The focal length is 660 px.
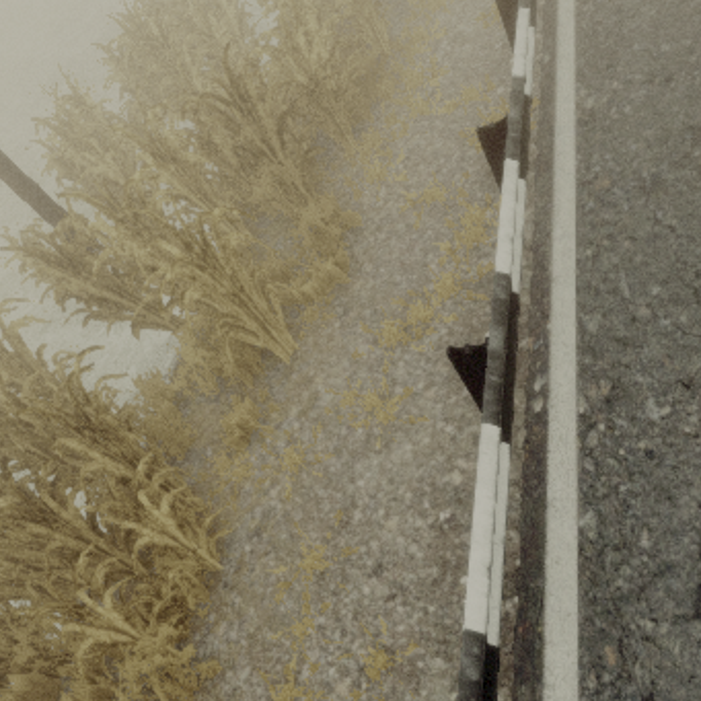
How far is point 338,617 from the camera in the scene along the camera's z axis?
4.54 metres

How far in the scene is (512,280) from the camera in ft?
14.4

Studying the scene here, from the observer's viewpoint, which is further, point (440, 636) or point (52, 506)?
point (52, 506)

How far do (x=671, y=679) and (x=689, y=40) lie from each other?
491cm

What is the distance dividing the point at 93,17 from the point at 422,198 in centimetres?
1579

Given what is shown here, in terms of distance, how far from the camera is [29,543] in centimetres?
526

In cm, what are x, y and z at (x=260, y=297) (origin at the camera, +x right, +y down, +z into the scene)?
(-76, -46, 539)

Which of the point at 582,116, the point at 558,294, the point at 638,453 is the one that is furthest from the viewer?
the point at 582,116

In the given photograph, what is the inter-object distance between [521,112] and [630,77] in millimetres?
1546

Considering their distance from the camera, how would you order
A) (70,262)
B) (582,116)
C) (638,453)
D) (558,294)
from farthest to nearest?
(70,262) > (582,116) > (558,294) > (638,453)

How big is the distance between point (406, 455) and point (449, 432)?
1.14 ft

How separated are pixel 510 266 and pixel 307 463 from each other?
2.18 metres

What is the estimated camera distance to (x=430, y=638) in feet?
13.9

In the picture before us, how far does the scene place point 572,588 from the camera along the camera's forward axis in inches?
156

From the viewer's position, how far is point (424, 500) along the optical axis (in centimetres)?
473

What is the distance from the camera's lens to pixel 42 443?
561cm

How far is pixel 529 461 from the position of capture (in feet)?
14.8

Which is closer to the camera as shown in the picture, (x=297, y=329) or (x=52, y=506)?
(x=52, y=506)

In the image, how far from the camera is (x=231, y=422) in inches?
215

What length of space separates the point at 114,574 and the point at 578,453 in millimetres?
3372

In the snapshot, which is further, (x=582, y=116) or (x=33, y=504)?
(x=582, y=116)

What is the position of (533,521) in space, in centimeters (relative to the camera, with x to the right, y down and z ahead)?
(104, 96, 427)

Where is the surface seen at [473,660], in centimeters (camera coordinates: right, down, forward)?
(49, 129, 314)
